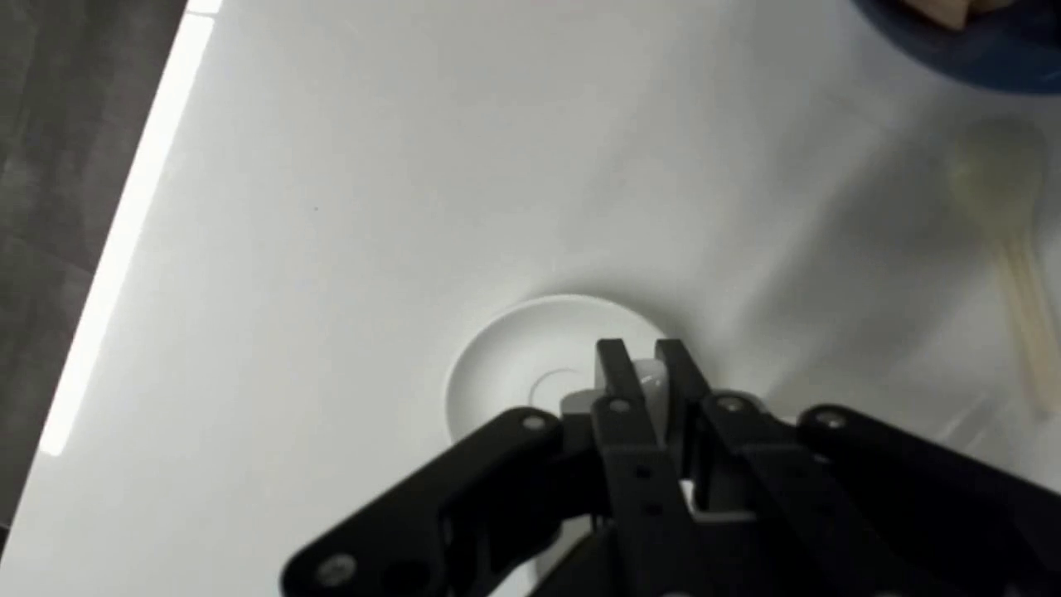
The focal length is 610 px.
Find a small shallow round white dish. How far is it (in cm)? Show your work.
Pixel: (525, 363)
Endpoints: (446, 414), (624, 306)
Apparent span = √((624 - 446)² + (414 - 306)²) = 208 px
True span ≈ 10.5 cm
Distance from the camera = focal length · true span / apparent span = 610 · 10.5 / 208 = 30.8 cm
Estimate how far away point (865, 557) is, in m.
0.08
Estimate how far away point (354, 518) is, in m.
0.09
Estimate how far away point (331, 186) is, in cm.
27.6
